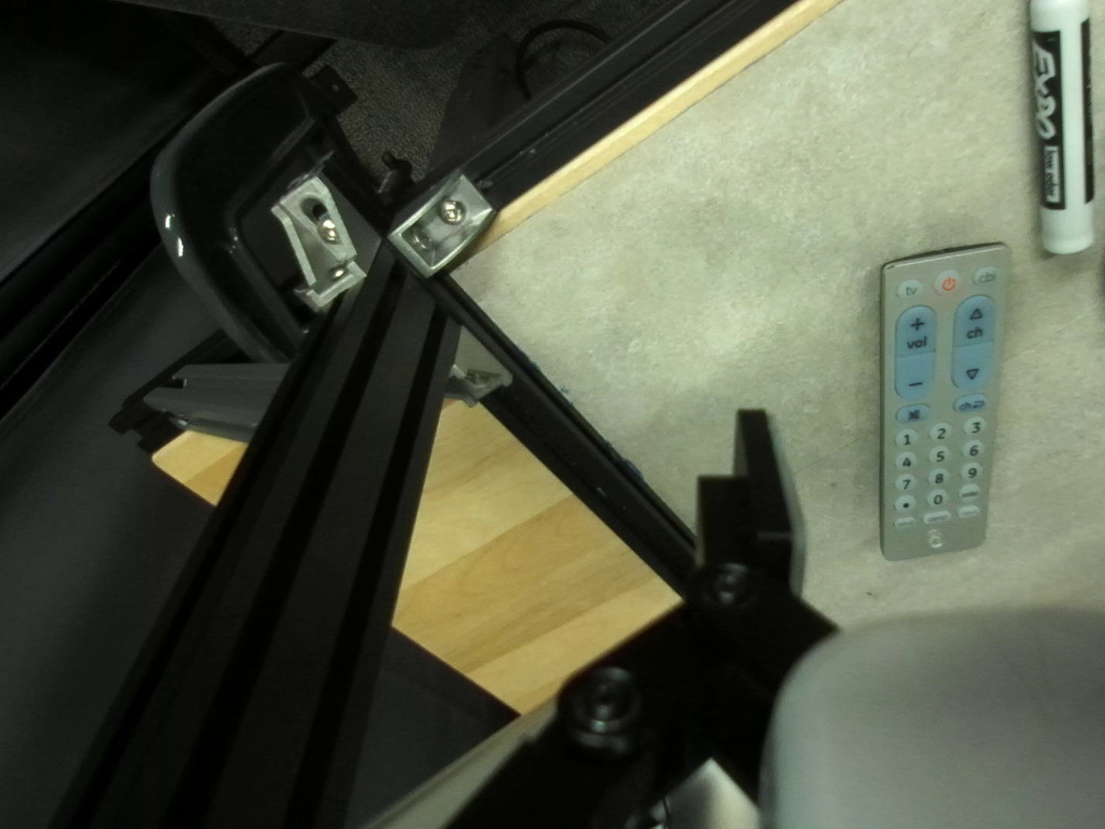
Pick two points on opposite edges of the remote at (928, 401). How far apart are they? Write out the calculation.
True size ≈ 4.8 cm
Edges: (882, 401), (997, 402)
Size in the image = √((997 - 882)² + (402 - 401)²) = 115 px
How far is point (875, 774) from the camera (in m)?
0.068
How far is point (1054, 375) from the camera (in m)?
0.363
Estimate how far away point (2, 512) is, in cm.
58.2
